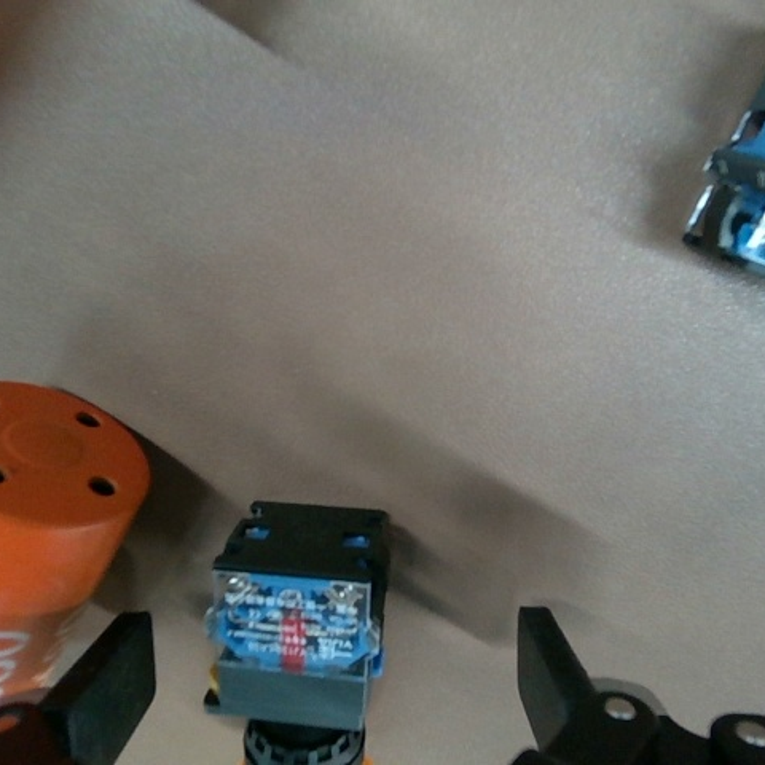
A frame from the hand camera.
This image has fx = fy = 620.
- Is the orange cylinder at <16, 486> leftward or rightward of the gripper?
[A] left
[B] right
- A
